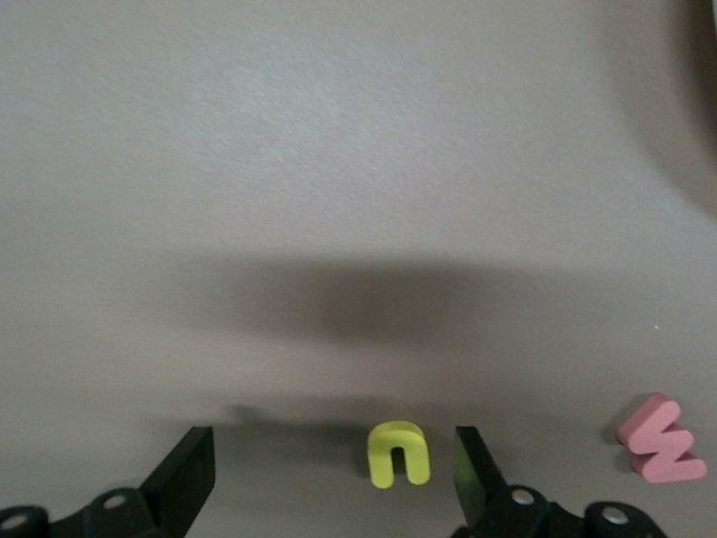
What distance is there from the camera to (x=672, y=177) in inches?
6.29

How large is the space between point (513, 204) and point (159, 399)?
0.159m

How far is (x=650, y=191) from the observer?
0.161 m

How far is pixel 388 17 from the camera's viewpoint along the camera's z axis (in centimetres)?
15.2

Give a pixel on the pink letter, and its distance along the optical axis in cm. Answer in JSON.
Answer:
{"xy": [664, 441], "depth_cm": 16.8}

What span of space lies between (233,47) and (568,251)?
144 millimetres

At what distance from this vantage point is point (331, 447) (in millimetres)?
177

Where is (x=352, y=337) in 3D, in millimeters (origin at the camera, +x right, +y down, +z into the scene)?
(-4, 25, 170)

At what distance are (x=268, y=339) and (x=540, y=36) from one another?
15.0 centimetres

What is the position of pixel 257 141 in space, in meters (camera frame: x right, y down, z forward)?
(-0.039, -0.049, 0.159)

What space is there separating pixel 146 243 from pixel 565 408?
0.582 ft

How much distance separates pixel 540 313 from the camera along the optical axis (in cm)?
16.8

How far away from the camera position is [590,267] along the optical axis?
0.165 meters

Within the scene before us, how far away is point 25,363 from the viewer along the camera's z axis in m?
0.172

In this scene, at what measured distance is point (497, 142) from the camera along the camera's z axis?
6.24 inches
